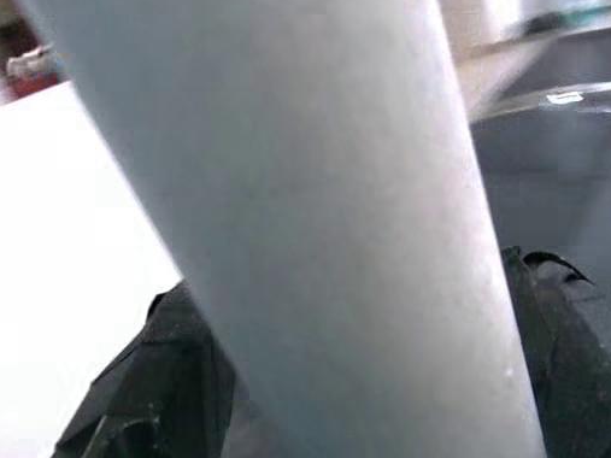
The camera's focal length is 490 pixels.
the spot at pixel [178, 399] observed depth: 6.5 cm
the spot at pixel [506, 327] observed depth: 6.5 cm
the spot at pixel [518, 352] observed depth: 6.9 cm
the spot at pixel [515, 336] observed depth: 6.8 cm
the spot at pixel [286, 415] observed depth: 6.9 cm
